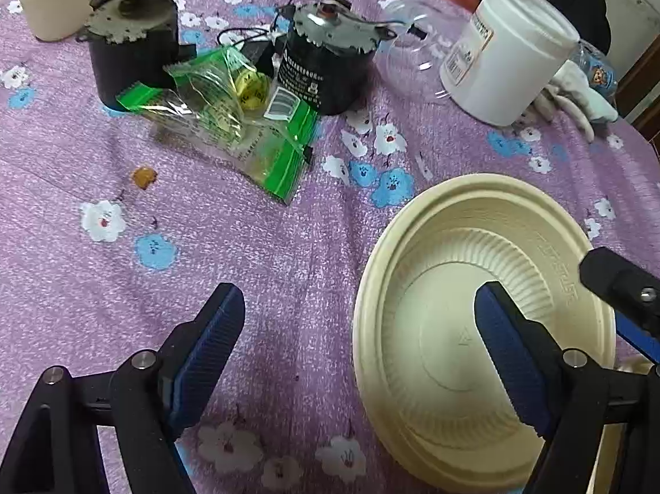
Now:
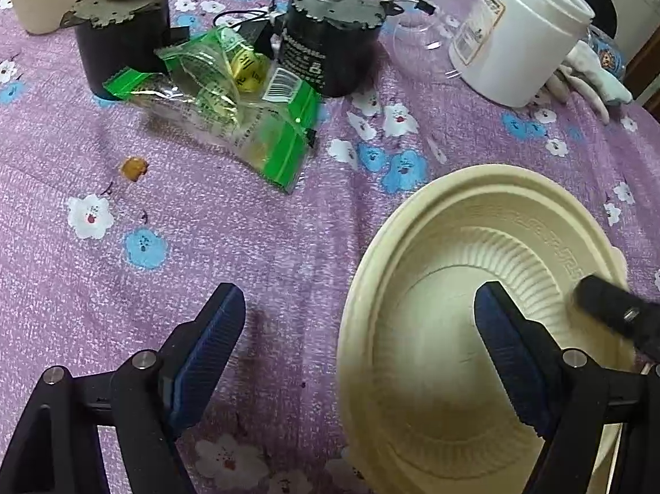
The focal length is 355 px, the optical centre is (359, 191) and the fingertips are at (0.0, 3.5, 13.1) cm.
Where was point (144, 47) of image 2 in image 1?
[154, 63]
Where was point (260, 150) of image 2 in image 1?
[261, 164]
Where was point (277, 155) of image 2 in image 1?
[276, 169]
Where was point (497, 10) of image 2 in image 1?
[486, 34]
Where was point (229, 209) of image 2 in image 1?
[232, 218]
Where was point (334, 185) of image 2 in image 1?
[328, 198]
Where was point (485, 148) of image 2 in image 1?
[470, 165]
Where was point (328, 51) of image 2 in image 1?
[325, 74]
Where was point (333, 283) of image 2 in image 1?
[325, 286]
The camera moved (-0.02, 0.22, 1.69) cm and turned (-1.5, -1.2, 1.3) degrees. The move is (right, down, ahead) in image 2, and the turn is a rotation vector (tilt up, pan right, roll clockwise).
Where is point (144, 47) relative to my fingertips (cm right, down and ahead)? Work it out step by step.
Same point in image 1: (154, 63)
Lens distortion: too large to triangulate
Depth ≈ 15.1 cm
Right of the camera ≈ -11.3 cm
Down from the camera ≈ -7.6 cm
From the fingertips = (right, down, depth) - fingertips = (-11.3, -7.6, 15.1) - (0.0, 3.5, 13.1) = (-11.3, -11.1, 2.0) cm
Is that point where the fingertips would close? no
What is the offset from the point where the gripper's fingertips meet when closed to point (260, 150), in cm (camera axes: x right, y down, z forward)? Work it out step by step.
Same point in image 1: (261, 164)
Lens distortion: small
Corrected for the turn = (261, 164) rotated by (1.5, 1.2, -1.3) degrees = (268, 157)
Shift in x = 268 - 260 = 8 px, too small to triangulate
Depth ≈ 16.6 cm
Right of the camera ≈ -4.8 cm
Down from the camera ≈ -2.0 cm
From the fingertips = (right, down, depth) - fingertips = (-4.8, -2.0, 16.6) - (0.0, 3.5, 13.1) = (-4.8, -5.5, 3.5) cm
Is that point where the fingertips would close? no
